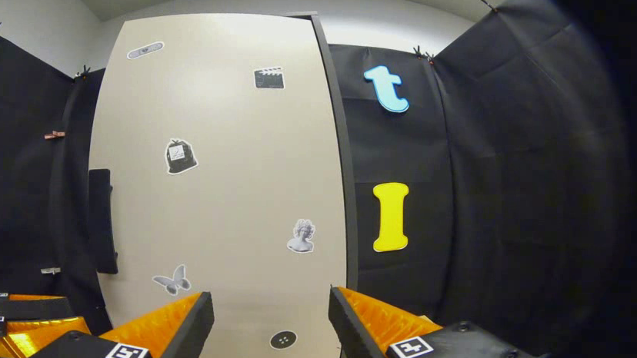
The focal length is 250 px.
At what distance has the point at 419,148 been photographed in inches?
37.84

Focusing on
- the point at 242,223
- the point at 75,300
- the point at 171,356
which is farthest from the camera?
the point at 75,300

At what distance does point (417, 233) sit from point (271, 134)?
810mm

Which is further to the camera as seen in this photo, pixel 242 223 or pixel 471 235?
pixel 471 235

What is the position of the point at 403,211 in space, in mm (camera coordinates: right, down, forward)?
(331, 138, 907)

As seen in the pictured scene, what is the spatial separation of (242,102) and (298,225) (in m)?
0.20

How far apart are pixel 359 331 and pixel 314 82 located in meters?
0.35

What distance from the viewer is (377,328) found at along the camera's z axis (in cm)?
9.4

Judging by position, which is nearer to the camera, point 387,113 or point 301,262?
point 301,262

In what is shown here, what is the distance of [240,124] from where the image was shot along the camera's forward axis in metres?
0.30

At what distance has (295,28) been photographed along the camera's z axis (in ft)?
1.17

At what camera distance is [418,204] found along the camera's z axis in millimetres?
922

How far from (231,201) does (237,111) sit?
135mm

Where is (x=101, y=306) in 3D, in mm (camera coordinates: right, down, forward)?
(-849, 620, 582)

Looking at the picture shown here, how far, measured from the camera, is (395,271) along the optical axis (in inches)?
34.28

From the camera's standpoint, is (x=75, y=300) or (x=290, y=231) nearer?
(x=290, y=231)

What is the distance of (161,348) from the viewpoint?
64mm

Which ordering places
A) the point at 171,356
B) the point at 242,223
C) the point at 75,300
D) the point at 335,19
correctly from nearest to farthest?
the point at 171,356 < the point at 242,223 < the point at 75,300 < the point at 335,19

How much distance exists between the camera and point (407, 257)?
34.91 inches

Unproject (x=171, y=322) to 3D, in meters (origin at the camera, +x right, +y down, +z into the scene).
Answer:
(-0.069, 0.084, 0.089)

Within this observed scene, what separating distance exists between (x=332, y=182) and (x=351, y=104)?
70.1 centimetres

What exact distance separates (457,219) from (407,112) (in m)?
0.54

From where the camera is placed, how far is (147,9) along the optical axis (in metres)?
1.00
